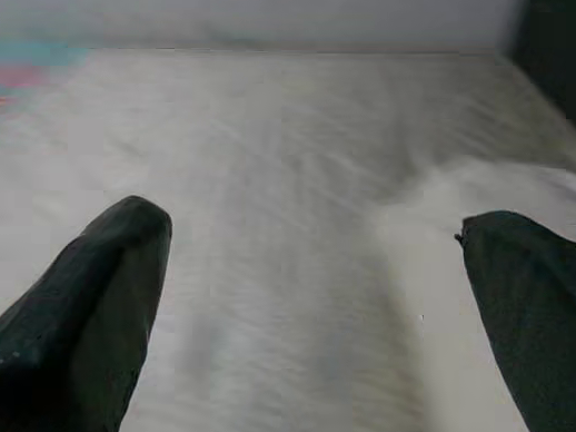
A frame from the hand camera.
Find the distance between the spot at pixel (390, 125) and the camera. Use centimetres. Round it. About 89 cm.
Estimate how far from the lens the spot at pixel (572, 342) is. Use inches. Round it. Approximately 3 in.
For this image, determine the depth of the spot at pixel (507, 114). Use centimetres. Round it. The depth is 93 cm.
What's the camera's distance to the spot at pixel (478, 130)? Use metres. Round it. Estimated at 0.88 m.
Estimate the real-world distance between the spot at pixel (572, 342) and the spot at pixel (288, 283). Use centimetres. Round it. Around 49 cm.
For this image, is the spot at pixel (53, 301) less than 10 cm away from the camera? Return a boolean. True
